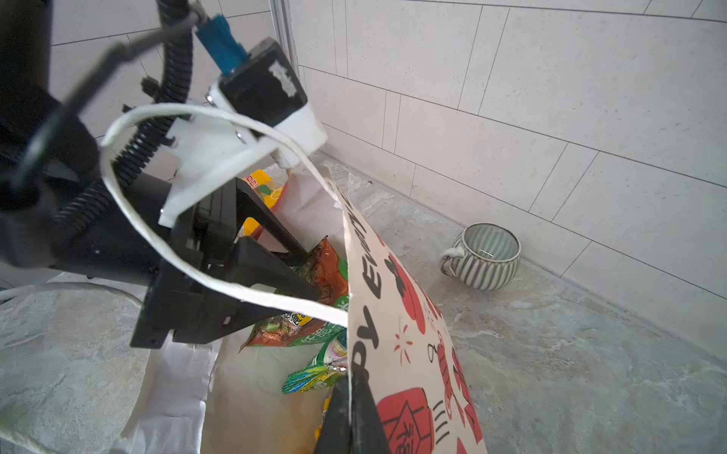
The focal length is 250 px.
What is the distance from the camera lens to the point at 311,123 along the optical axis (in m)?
0.134

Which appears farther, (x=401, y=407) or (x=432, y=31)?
(x=432, y=31)

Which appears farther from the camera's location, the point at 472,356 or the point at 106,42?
the point at 106,42

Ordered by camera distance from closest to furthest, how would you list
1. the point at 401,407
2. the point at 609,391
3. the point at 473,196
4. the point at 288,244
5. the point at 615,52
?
the point at 401,407 < the point at 288,244 < the point at 615,52 < the point at 609,391 < the point at 473,196

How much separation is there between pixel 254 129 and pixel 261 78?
21mm

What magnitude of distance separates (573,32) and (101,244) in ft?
1.621

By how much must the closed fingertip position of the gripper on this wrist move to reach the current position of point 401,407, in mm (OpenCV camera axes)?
(23, 14, 13)

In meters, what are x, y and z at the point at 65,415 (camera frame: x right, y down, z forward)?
(-0.379, 0.211, 0.336)

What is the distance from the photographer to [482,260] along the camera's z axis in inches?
15.08

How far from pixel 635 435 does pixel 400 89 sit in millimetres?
591

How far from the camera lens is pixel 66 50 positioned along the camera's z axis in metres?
0.426

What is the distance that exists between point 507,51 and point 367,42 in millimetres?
264

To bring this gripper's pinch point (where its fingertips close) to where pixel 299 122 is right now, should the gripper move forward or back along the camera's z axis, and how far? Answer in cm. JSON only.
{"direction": "forward", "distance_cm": 3.6}

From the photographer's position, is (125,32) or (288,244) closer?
(288,244)

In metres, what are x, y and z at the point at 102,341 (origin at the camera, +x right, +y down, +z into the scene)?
(-0.391, 0.142, 0.401)

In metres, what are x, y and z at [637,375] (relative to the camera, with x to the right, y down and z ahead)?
(0.389, 0.165, 0.344)

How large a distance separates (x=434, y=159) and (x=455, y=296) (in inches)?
10.56

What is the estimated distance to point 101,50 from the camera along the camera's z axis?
45.3 centimetres

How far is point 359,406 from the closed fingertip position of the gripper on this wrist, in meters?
0.021

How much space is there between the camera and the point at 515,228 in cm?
48.6

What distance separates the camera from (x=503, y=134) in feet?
1.379

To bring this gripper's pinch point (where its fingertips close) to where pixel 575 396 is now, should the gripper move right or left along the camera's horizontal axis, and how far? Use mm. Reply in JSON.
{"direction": "right", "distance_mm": 293}

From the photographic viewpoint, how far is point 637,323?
392mm

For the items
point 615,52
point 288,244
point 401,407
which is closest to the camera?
point 401,407

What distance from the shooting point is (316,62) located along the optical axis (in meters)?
0.625

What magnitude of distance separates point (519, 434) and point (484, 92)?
0.453 metres

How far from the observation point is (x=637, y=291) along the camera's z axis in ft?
1.308
